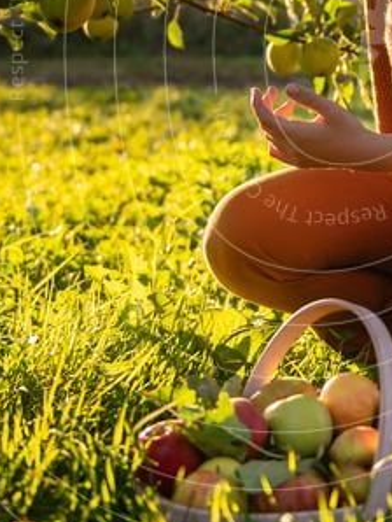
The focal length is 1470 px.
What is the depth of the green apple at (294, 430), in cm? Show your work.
Edge pixels: (266, 424), (333, 424)
Actual span ≈ 9.4 cm
Span in the image = 333 - 266 = 67 px
Depth = focal length · actual span / span in the image = 1470 · 9.4 / 67 = 206.2 cm
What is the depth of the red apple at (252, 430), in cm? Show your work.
Edge pixels: (239, 396), (256, 455)
Actual span ≈ 8.6 cm
Span in the image = √((256 - 239)² + (455 - 396)²) = 61 px
Depth = focal length · actual span / span in the image = 1470 · 8.6 / 61 = 207.2 cm
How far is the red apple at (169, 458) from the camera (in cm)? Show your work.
Edge pixels: (141, 431), (179, 480)
Actual span ≈ 8.5 cm
Span in the image = √((179 - 141)² + (480 - 431)²) = 62 px
Depth = focal length · actual span / span in the image = 1470 · 8.5 / 62 = 201.5 cm
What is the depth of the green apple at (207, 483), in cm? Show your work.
Edge pixels: (172, 495), (243, 495)
Actual span ≈ 9.3 cm
Span in the image = 243 - 172 = 71 px
Depth = focal length · actual span / span in the image = 1470 · 9.3 / 71 = 192.5 cm
